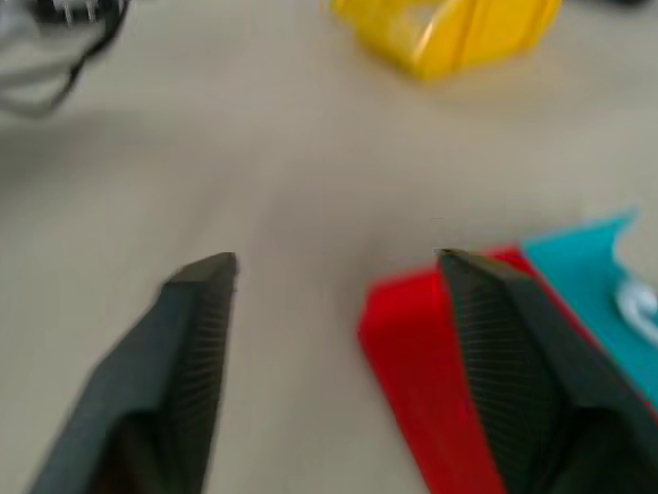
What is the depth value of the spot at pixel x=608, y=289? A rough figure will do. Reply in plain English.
Close to 9 in.
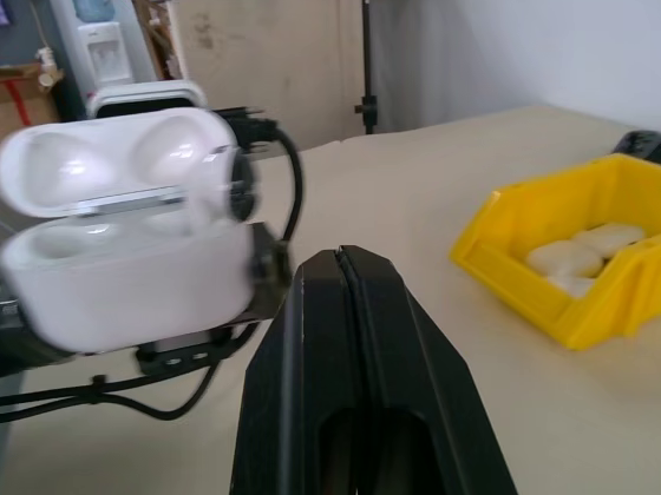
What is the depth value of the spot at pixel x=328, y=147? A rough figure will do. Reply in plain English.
Close to 31 in.
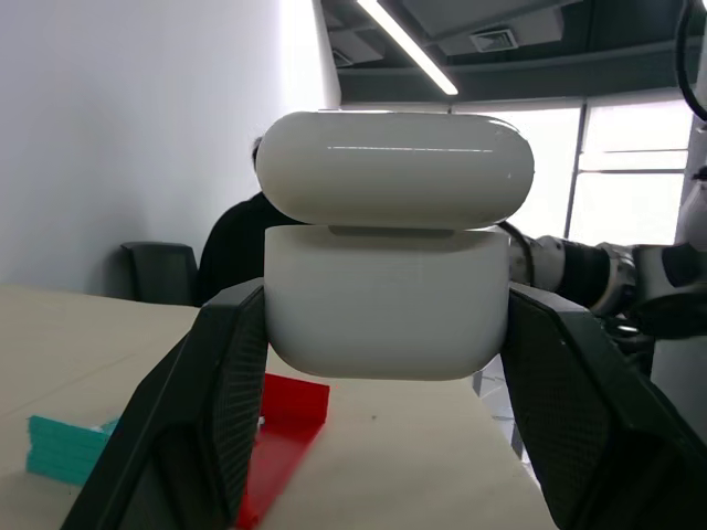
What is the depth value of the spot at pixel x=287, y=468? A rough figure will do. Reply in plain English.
Close to 12 in.
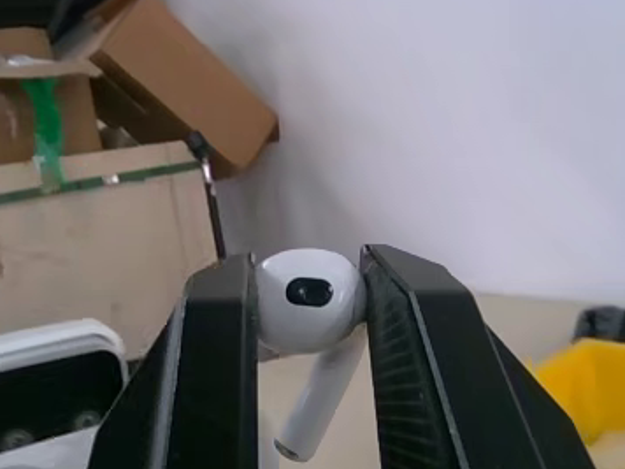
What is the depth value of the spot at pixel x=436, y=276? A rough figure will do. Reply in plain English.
Close to 4 in.
